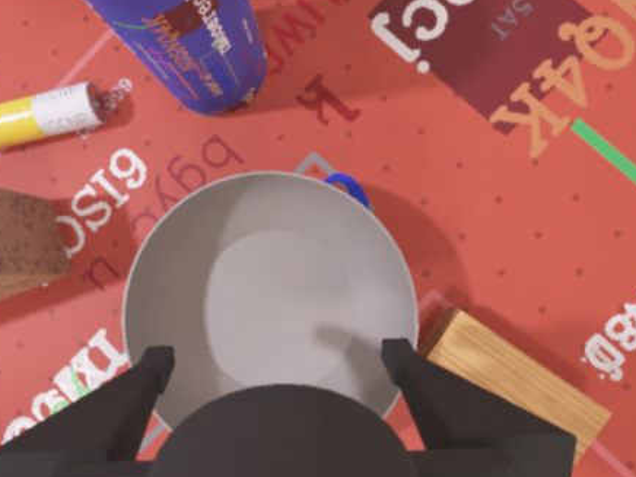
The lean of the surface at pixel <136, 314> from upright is 12°.
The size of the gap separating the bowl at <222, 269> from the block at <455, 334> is 0.4 inches.
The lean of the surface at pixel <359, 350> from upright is 54°.
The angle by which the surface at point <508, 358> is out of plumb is 90°.
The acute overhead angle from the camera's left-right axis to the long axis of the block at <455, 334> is 35°.
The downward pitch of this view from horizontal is 86°.
